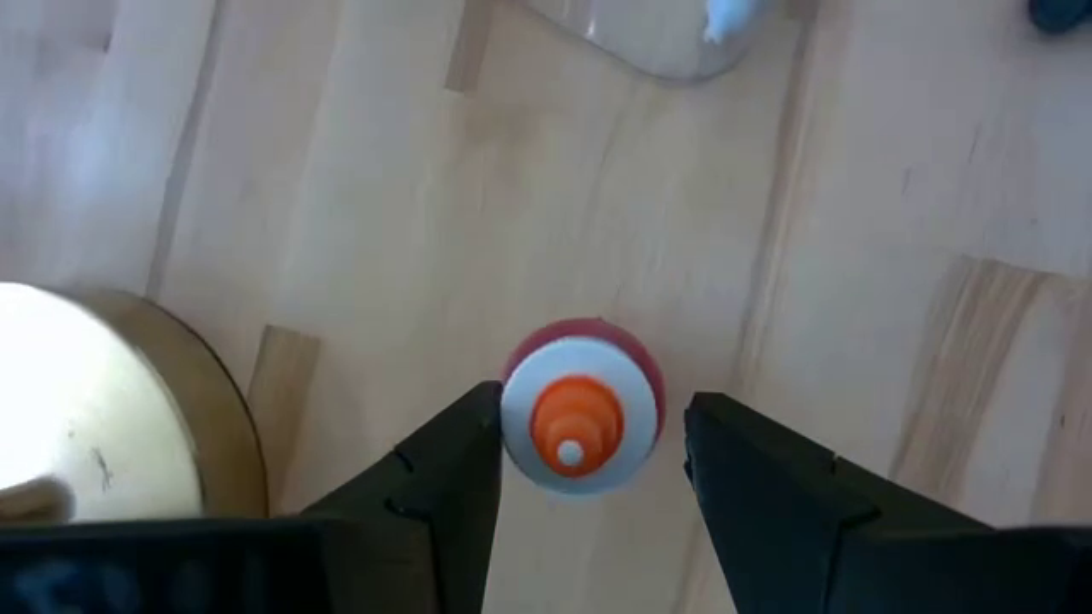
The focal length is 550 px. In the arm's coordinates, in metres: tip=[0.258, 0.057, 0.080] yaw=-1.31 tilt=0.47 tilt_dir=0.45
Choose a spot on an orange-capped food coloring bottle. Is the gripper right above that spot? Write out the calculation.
Orange-capped food coloring bottle: at (580, 425)
Going straight down, the gripper lands at: (601, 408)
Error right in the picture: about -0.003 m
Error up in the picture: about -0.001 m
Picture right, in the arm's axes = (cos(yaw), sin(yaw)) = (cos(-1.31), sin(-1.31)) = (0.258, -0.966)
Picture up, in the arm's axes = (-sin(yaw), cos(yaw)) = (0.966, 0.258)
Move = error right * picture right + error up * picture up = -0.003 * (0.258, -0.966) + (-0.001) * (0.966, 0.258) = (-0.002, 0.003) m
Target = tip + move = (0.258, 0.057) + (-0.002, 0.003) = (0.256, 0.060) m
Distance to move = sqrt((-0.002)^2 + 0.003^2) = 0.004 m
Lined up (within 0.02 m)? 0.004 < 0.02, so yes
